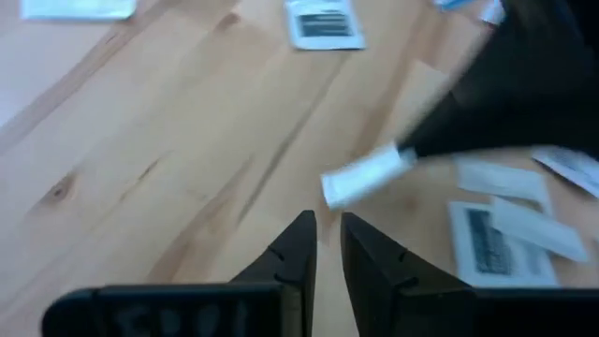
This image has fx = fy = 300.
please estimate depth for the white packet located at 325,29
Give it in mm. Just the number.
231
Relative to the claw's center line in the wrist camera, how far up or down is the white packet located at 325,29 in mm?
78 up
